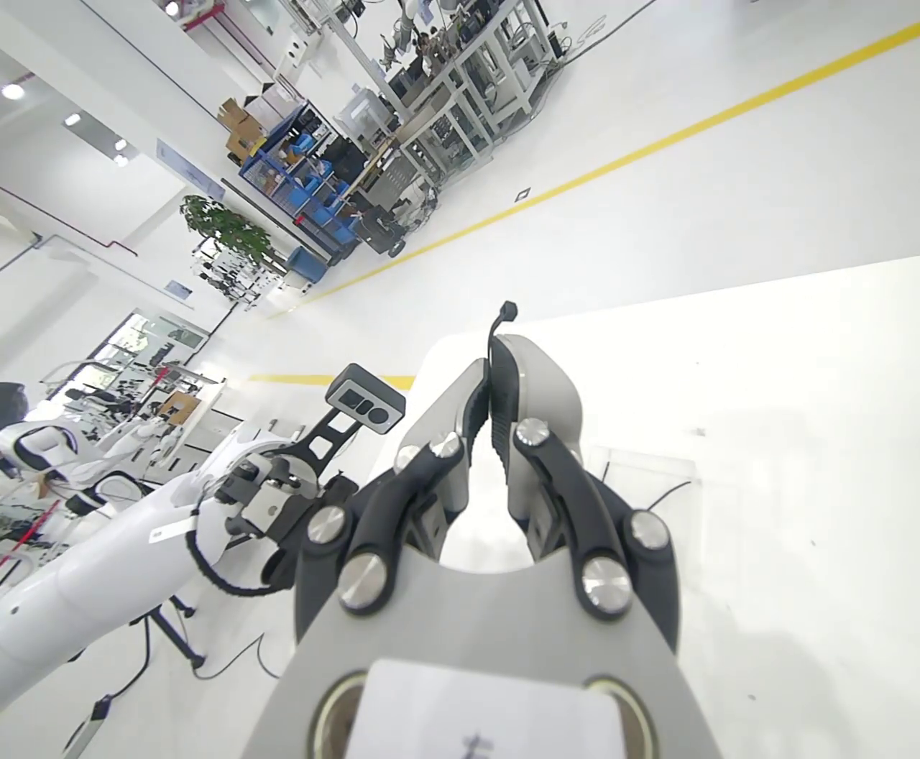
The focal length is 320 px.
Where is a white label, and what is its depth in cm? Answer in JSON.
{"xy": [494, 707], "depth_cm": 4.4}
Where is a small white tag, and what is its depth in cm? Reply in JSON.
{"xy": [167, 532], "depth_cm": 25.5}
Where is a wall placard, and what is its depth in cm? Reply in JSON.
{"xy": [188, 169], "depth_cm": 408.1}
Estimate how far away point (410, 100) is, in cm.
368.3
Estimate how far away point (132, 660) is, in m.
2.13
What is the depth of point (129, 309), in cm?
500.5
